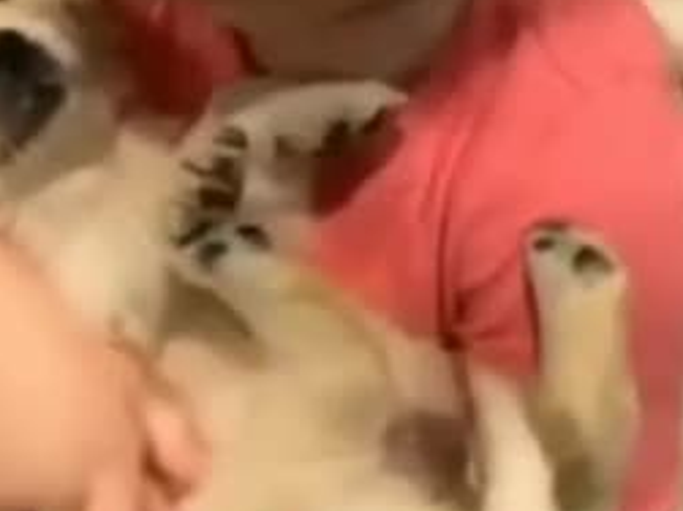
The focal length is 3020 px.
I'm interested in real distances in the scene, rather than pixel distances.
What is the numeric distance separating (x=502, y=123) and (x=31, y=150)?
17 cm

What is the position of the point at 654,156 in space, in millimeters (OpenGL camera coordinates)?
(89, 28, -859)

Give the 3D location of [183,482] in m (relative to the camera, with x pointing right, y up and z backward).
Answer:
(-0.05, -0.07, -0.88)

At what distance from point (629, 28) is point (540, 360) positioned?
11 cm

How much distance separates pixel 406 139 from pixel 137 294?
0.10 metres

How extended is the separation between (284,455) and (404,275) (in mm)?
64

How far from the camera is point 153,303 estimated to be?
0.92 meters

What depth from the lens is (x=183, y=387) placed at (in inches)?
35.6

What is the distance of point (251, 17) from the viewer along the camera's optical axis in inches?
33.3

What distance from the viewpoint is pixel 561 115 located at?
33.8 inches

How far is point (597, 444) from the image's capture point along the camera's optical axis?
825 millimetres

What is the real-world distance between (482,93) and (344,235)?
61 millimetres

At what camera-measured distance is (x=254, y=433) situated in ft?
2.92

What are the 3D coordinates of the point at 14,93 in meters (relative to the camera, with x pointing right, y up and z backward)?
(-0.10, 0.05, -0.93)

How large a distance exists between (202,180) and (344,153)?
43 millimetres

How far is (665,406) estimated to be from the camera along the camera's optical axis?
35.0 inches

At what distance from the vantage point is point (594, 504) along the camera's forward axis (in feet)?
2.75

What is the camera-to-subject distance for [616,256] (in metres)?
0.83
